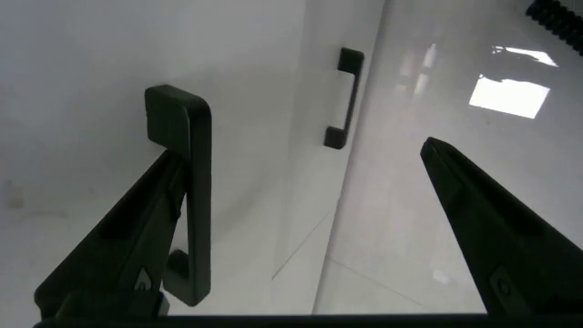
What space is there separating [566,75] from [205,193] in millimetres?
456

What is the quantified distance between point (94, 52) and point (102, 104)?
1.6 centimetres

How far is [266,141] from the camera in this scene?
0.207 meters

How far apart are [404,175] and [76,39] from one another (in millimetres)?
494

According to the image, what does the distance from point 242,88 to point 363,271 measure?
557mm

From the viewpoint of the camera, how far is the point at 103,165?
0.355 ft

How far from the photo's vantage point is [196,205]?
0.121m

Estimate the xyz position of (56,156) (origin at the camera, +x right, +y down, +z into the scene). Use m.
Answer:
(-0.075, -0.005, 0.095)

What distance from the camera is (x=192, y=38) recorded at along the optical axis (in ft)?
0.393

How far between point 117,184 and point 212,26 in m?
0.076

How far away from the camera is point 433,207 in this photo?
1.659 feet

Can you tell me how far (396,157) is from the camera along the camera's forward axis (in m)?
0.502

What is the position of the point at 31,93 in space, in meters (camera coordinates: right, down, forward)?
(-0.074, -0.022, 0.084)

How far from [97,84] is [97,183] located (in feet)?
0.119

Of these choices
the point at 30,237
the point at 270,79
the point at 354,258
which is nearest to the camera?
the point at 30,237

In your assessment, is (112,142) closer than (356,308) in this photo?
Yes

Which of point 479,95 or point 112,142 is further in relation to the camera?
point 479,95

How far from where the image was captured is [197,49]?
0.123 m

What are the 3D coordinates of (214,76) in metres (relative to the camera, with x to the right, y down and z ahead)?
(-0.036, -0.043, 0.137)

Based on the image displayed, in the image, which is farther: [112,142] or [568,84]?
[568,84]

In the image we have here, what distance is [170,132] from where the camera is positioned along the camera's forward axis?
0.110 meters

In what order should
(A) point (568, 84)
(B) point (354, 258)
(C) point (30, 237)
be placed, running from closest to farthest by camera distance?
1. (C) point (30, 237)
2. (A) point (568, 84)
3. (B) point (354, 258)

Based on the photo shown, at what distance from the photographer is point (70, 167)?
0.099 m
